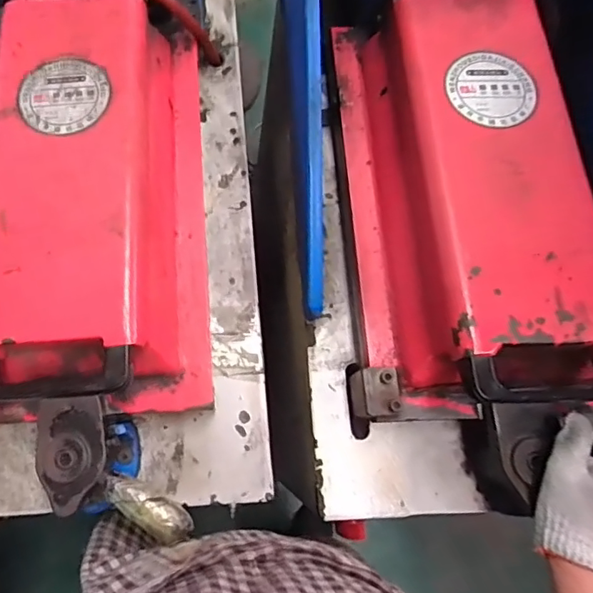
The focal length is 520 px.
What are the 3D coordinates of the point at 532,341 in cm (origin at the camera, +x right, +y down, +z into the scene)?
(21.4, 3.8, 51.4)

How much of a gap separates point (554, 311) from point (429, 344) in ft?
0.386

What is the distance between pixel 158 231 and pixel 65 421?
0.215 m

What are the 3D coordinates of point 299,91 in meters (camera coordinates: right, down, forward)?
(0.001, -0.244, 0.597)

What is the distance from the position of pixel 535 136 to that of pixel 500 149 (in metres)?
0.036

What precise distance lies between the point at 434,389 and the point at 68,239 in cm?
41.6

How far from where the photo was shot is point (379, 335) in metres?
0.588

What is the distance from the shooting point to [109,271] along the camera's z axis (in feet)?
1.568

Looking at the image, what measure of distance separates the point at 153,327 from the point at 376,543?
1.316 m

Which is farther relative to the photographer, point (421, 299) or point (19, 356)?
point (421, 299)

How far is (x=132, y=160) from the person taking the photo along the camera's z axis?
516mm

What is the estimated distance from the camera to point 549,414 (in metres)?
0.557

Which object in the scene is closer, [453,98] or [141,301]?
[141,301]

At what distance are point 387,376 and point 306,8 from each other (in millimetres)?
413

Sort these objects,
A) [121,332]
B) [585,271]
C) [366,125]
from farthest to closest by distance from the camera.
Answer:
[366,125] > [585,271] > [121,332]

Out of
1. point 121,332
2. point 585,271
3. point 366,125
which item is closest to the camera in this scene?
point 121,332

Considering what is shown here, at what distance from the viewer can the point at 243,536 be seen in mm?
520

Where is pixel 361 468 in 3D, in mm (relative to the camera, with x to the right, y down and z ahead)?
(65, 181, 586)

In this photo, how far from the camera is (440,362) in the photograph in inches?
22.59

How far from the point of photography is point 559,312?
1.685 feet

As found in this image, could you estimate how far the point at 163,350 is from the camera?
1.714 feet

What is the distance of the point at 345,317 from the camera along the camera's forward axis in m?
0.634

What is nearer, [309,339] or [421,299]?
[421,299]
